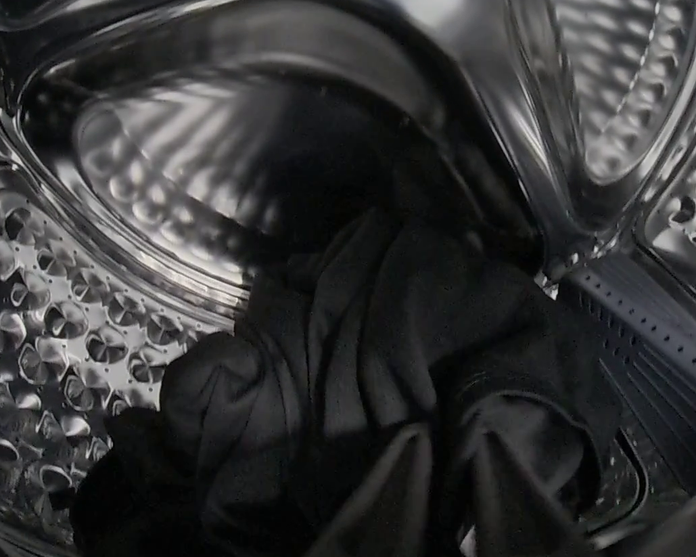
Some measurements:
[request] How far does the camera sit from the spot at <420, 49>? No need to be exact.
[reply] approximately 0.14m
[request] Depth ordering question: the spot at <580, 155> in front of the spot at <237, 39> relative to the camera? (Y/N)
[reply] N
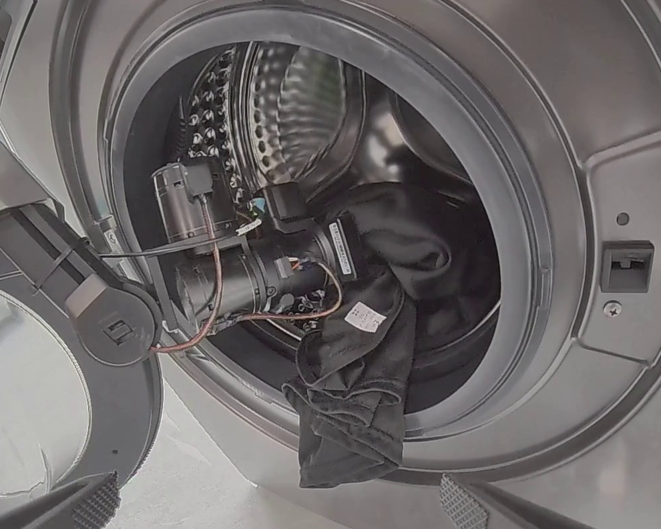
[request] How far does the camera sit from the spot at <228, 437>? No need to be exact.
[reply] approximately 0.46m
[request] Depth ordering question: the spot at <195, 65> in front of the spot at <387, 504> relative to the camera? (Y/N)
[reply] Y
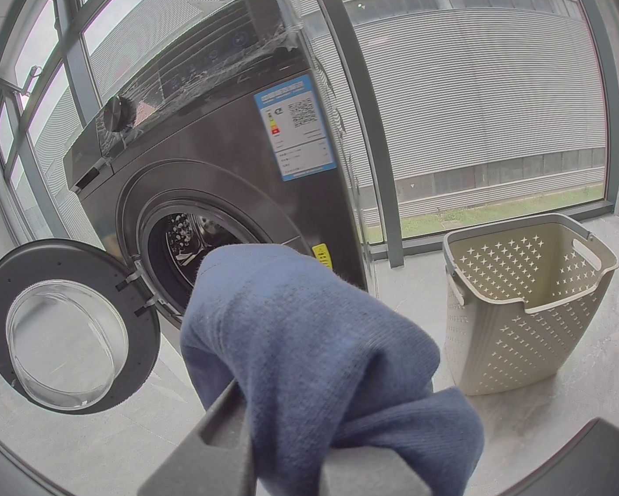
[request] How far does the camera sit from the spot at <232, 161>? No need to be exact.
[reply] approximately 0.27m
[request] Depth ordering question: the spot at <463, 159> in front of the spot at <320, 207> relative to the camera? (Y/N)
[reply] N
